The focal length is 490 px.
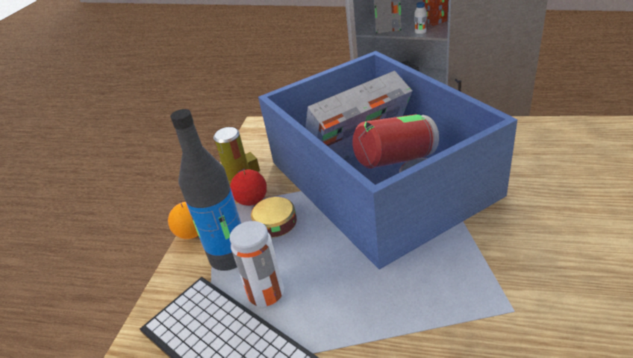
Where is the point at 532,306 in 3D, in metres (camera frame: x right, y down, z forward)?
(0.325, 0.191, 0.739)

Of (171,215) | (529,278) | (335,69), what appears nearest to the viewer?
(529,278)

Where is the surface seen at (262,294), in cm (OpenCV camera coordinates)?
(-8.5, 18.2, 77.4)

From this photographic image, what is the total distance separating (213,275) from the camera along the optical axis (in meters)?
0.87

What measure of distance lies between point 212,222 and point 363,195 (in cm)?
25.0

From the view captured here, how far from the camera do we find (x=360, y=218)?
2.645 feet

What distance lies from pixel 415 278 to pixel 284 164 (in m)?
0.39

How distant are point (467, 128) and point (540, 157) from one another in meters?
0.20

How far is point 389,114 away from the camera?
1.02 m

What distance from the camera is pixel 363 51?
6.972 feet

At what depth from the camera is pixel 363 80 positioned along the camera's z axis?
1.12 metres

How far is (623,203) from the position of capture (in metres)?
0.88

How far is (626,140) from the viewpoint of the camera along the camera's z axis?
3.342 ft

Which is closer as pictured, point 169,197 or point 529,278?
point 529,278

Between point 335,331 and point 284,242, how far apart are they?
219 mm

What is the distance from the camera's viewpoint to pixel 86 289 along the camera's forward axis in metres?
2.05

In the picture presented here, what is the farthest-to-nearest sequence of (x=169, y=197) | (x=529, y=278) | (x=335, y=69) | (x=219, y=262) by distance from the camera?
(x=169, y=197)
(x=335, y=69)
(x=219, y=262)
(x=529, y=278)

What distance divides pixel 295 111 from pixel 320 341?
0.51 m

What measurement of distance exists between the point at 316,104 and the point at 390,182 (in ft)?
0.93

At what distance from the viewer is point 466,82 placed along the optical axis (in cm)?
171.4

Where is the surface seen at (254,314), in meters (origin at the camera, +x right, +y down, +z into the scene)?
(-0.098, 0.214, 0.776)

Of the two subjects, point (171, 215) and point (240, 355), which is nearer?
point (240, 355)
